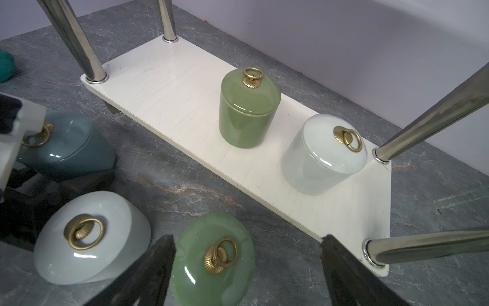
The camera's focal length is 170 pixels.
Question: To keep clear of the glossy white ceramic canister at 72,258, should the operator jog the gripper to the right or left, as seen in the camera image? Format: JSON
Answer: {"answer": "right"}

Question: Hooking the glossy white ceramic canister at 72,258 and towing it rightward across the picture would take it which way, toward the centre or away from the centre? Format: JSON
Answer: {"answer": "toward the centre"}

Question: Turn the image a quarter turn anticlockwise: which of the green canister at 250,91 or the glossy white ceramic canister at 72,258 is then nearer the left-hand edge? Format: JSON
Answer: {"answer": "the green canister"}

